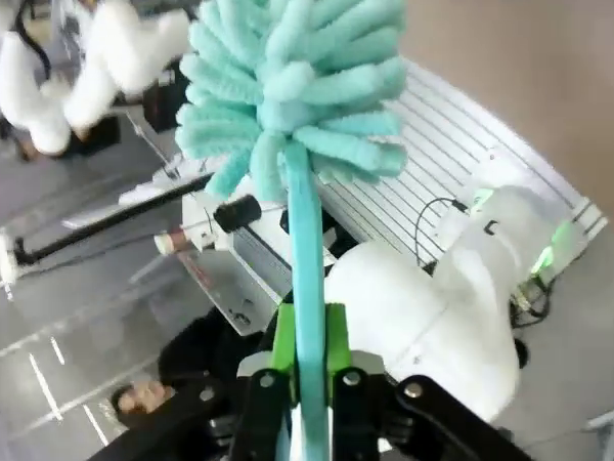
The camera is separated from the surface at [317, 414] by 11.3 centimeters.
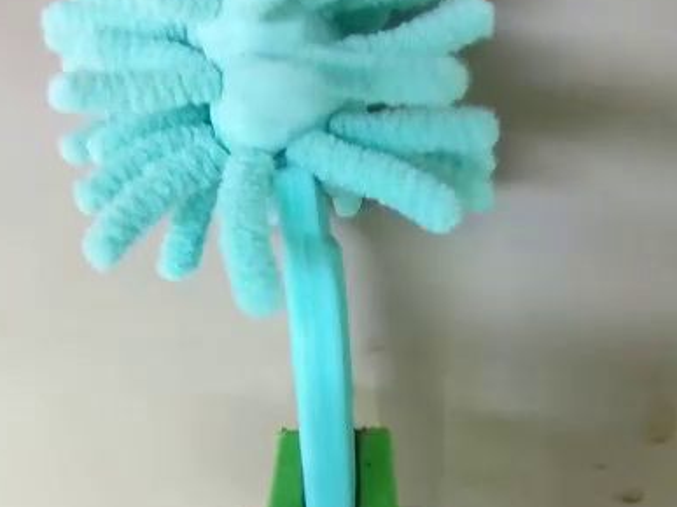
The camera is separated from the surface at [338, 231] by 16.1 centimeters.
